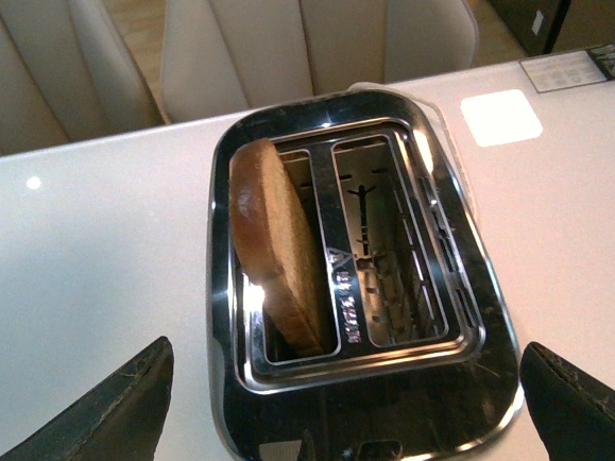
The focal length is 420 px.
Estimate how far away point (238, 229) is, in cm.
20.4
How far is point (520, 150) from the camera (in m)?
0.512
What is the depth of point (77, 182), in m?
0.589
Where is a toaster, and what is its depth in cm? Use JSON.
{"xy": [413, 392], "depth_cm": 18.8}
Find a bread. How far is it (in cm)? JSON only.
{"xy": [276, 250], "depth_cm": 20.5}
